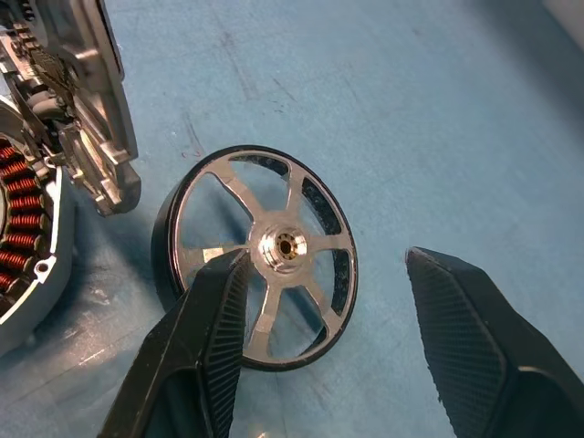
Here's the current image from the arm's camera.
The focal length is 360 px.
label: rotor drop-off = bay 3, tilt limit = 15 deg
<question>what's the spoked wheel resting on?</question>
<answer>It's lying on a blue, scuffed flat surface.</answer>
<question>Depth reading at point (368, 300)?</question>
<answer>around 17.4 cm</answer>
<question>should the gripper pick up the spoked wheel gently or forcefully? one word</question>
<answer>Gently</answer>
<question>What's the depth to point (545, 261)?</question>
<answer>around 28.1 cm</answer>
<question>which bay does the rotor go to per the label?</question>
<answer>The rotor goes to bay 3.</answer>
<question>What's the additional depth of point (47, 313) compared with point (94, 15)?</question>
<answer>around 4.5 cm</answer>
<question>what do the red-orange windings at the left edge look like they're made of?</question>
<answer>They look like copper wire.</answer>
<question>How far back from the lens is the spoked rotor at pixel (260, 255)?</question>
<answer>around 13.3 cm</answer>
